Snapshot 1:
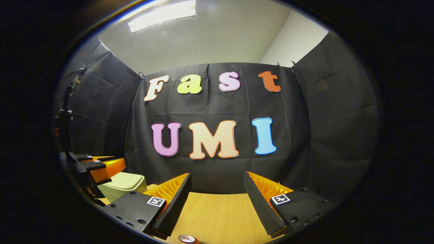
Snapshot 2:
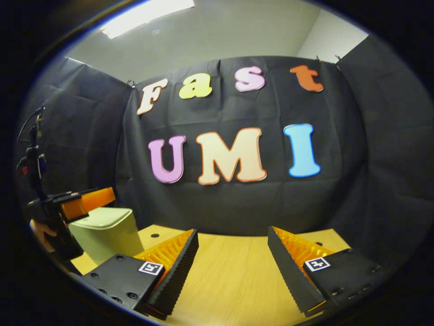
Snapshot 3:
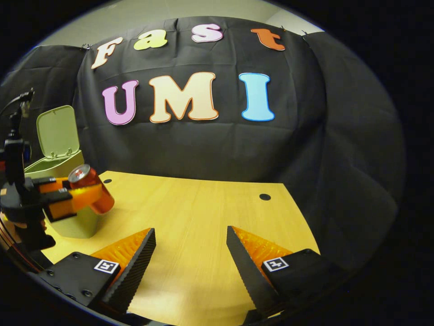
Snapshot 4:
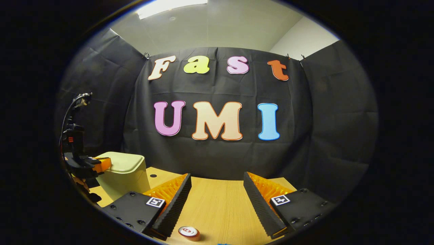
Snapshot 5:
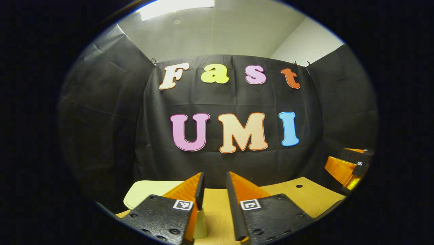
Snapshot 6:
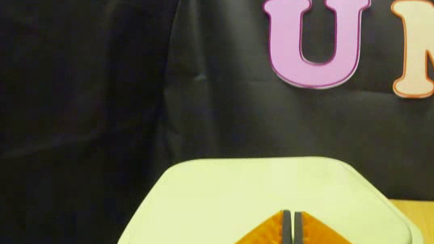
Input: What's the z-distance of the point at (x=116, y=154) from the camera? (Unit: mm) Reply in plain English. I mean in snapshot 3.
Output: The z-distance from the camera to the point at (x=116, y=154) is 780 millimeters.
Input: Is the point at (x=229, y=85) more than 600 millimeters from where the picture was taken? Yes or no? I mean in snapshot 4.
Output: yes
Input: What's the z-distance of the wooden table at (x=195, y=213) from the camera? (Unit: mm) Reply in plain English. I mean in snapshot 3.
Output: The distance between the camera and the wooden table at (x=195, y=213) comes out to 520 millimeters.
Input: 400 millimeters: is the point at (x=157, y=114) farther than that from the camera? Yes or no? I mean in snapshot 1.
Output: yes
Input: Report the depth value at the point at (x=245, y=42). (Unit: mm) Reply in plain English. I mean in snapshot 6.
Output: Looking through the camera, the point at (x=245, y=42) is about 723 millimeters away.
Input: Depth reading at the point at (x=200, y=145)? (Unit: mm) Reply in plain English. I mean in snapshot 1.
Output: By my estimate, the point at (x=200, y=145) is 772 millimeters from the camera.
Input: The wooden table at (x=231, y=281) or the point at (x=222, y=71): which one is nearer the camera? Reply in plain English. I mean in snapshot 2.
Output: Between the wooden table at (x=231, y=281) and the point at (x=222, y=71), the one closer to the camera is the wooden table at (x=231, y=281).
